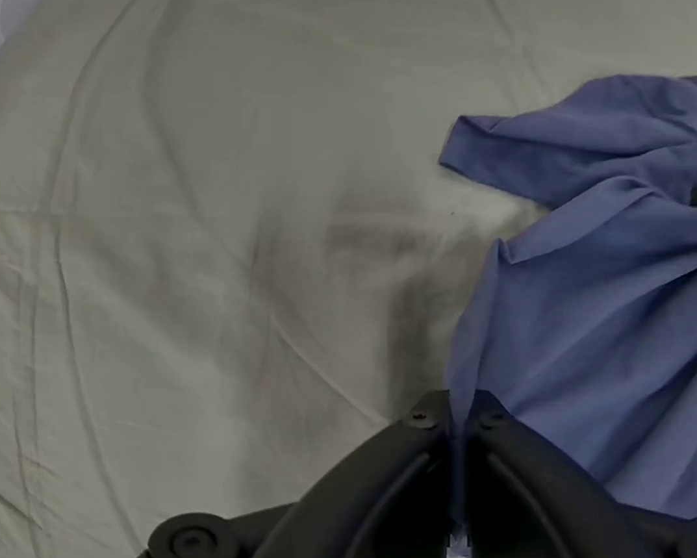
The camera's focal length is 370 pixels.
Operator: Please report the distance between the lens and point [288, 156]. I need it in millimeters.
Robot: The camera is 225 mm from point [288, 156].
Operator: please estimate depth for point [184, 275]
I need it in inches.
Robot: It's 8.2 in away.
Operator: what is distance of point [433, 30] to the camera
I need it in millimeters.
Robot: About 257 mm.
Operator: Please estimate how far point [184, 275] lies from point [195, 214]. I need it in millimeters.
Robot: I get 38 mm.
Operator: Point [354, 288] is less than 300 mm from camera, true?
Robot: Yes
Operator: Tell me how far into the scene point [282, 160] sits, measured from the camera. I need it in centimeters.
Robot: Looks like 22.4 cm.
